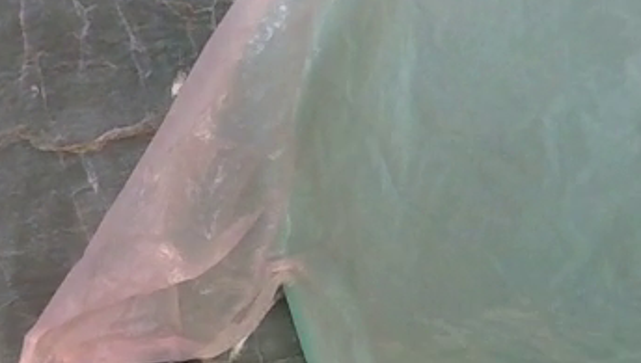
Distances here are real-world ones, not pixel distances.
Operator: How far is the spot at pixel (407,200) to the spot at pixel (420,62)?
Robot: 3.1 centimetres
Operator: Which is closer to the camera if you compare the spot at pixel (433,6) and the spot at pixel (30,161)?
Robot: the spot at pixel (30,161)
Operator: How far is the spot at pixel (133,129) from where the picture was taken?
Robot: 16.6 centimetres
Operator: How far is the spot at pixel (407,200) from where the picture was taken?
Robot: 19.5 centimetres
